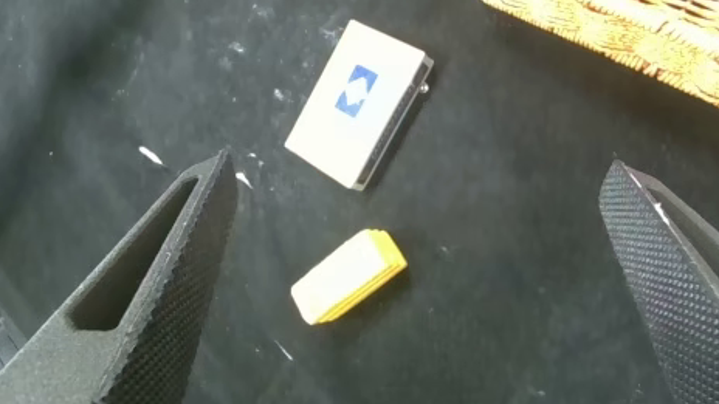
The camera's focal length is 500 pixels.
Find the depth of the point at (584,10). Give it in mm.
236 mm

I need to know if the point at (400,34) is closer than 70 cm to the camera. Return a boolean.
True

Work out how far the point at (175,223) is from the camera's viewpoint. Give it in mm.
102 mm

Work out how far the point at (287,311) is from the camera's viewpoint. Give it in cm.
35.5 cm

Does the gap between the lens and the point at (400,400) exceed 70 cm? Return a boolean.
False

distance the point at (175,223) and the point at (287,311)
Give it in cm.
26.4 cm

